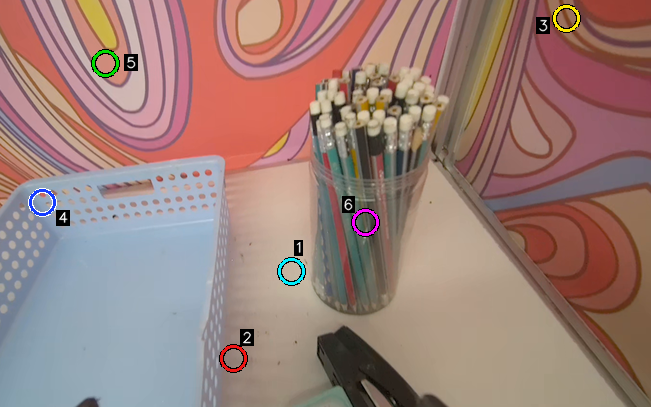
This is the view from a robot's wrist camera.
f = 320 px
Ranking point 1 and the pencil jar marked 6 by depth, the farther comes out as point 1.
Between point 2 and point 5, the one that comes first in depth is point 2.
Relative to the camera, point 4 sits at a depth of 34 centimeters.
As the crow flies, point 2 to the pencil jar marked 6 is 16 centimeters.
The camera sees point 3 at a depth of 36 centimeters.
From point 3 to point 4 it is 58 centimeters.
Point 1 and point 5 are 35 centimeters apart.
